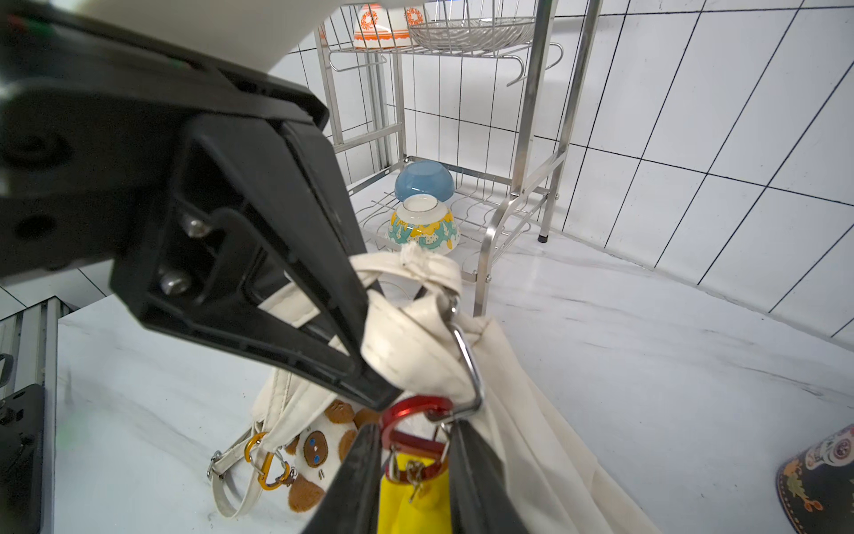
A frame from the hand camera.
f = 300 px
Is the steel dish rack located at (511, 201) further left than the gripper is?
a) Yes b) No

b)

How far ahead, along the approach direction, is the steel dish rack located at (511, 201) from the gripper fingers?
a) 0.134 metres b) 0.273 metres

b)

